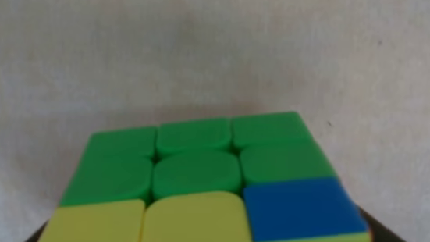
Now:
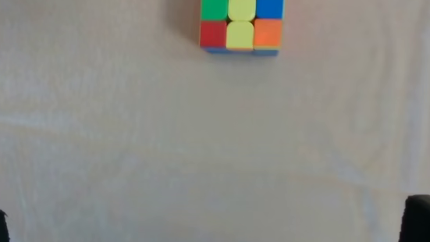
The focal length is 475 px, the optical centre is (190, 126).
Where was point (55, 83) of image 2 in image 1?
out of view
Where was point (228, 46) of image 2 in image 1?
out of view
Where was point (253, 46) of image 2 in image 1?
out of view
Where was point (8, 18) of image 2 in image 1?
out of view
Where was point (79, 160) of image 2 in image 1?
out of view
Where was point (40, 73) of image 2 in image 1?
out of view
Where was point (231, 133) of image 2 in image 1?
out of view
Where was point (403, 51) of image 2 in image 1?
out of view
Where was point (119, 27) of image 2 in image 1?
out of view
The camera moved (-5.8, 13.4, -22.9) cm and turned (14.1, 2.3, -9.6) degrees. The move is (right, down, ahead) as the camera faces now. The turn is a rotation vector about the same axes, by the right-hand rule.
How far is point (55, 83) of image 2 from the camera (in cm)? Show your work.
Match in image 1: out of view, so can't triangulate
Estimated depth ≈ 40.3 cm
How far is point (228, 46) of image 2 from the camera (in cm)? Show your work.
Match in image 1: out of view, so can't triangulate
Estimated depth ≈ 32.5 cm
